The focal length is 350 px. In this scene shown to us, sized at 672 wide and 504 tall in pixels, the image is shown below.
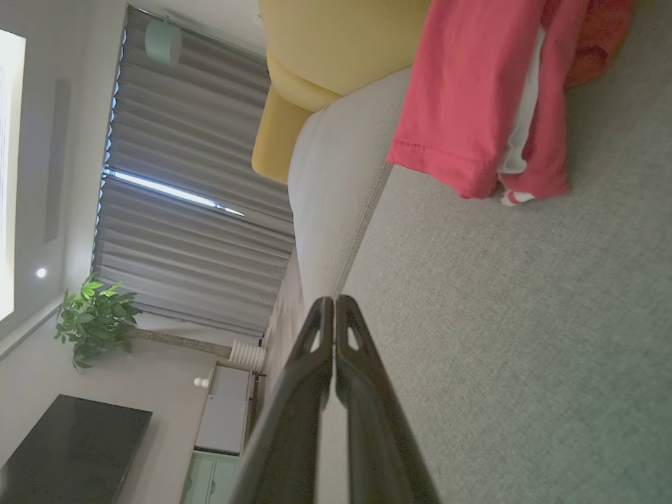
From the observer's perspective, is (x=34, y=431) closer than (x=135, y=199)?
Yes

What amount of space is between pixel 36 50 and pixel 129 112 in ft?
2.76

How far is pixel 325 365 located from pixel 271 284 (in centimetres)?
406.8

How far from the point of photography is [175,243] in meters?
3.77

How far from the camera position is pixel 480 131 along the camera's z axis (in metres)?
0.17

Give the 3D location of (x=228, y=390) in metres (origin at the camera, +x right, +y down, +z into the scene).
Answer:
(-0.911, 1.176, 2.813)

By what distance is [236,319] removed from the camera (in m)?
4.14

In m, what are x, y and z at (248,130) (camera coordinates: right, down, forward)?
(-0.869, -1.196, 3.485)

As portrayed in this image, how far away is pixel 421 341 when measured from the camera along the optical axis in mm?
223

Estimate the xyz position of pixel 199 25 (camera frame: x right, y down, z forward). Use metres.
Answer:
(-1.101, -1.828, 2.864)

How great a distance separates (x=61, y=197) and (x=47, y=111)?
2.745 feet

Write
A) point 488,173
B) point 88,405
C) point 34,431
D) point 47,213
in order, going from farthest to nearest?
point 47,213, point 88,405, point 34,431, point 488,173

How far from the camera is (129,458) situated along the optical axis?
2.21 m

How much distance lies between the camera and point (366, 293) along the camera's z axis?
33.9cm

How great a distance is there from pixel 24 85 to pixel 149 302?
7.573ft

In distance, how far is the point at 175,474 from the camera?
2292 mm

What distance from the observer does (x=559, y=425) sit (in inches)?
5.09

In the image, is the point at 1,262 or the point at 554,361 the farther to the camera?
the point at 1,262

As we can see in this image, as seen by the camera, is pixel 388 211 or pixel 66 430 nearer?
pixel 388 211

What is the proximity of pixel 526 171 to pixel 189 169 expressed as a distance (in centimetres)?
380.8

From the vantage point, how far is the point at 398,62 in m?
0.68

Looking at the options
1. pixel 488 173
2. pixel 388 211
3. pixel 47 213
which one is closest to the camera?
pixel 488 173

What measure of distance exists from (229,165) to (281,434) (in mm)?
3785
